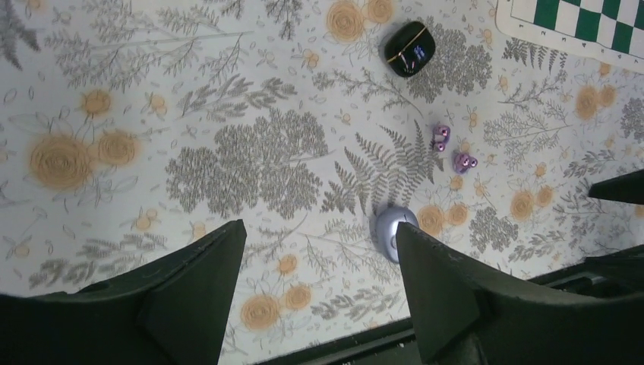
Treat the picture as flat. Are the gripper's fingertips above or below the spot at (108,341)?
In the picture, the gripper's fingertips are above the spot at (108,341).
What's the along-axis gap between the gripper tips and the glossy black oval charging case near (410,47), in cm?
Moving straight along its axis, the tool tip reaches the level of the glossy black oval charging case near (410,47) after 23.0 centimetres.
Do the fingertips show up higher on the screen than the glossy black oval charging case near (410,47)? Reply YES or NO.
NO.
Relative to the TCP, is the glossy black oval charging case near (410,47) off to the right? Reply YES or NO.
YES
